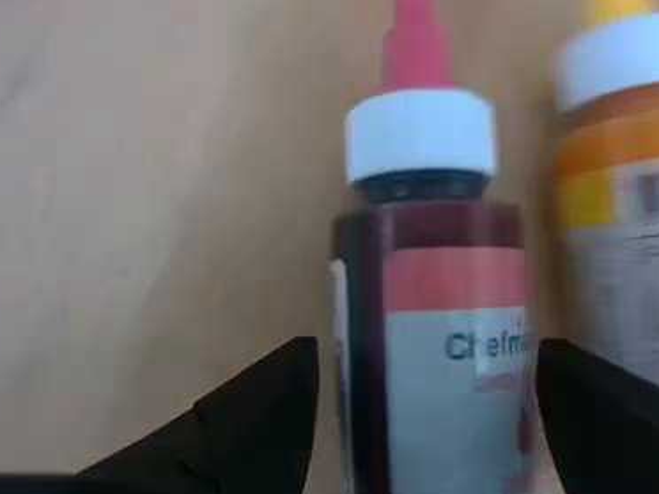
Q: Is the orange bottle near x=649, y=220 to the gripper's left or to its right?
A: It's right for the orange bottle near x=649, y=220.
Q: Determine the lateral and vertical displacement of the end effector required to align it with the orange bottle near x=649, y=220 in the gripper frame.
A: It's 42 mm to the right and 26 mm up in the gripper's frame.
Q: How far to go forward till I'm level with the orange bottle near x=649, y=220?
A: Still 9 mm.
